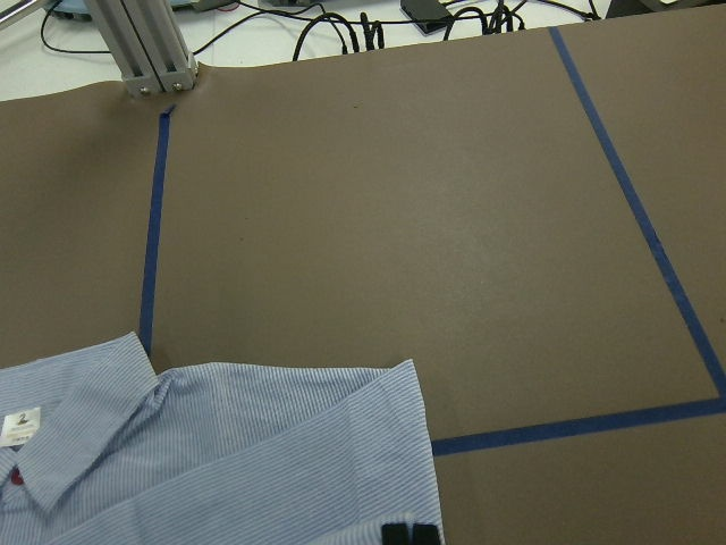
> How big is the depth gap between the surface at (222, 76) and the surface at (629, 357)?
167 millimeters
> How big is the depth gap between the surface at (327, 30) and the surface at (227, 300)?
329 millimeters
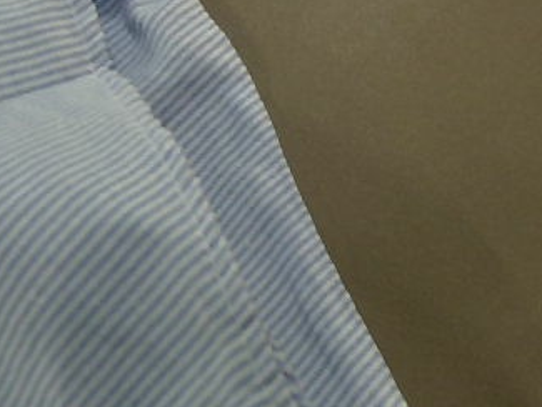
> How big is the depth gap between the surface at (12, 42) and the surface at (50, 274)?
25 millimeters
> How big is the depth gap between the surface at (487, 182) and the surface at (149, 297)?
28 millimeters
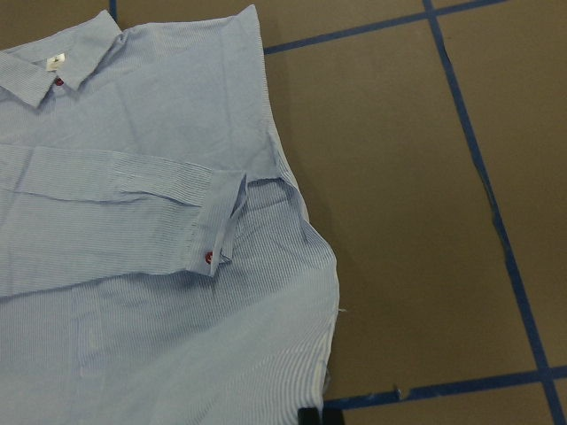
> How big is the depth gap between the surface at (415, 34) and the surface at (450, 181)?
59 millimeters
